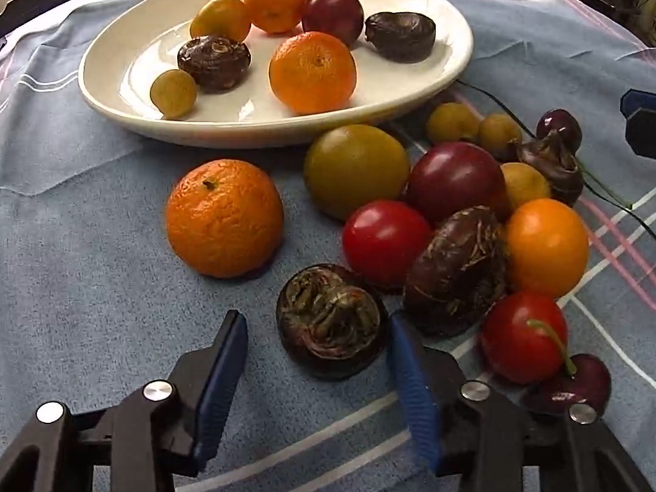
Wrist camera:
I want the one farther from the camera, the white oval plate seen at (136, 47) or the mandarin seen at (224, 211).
white oval plate
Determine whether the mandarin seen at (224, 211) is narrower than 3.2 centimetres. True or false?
False.
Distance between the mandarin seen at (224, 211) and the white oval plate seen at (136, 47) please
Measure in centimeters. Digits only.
19.8
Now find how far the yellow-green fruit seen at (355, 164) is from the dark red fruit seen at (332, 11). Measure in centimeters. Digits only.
13.4
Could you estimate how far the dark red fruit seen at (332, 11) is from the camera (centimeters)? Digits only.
20.6
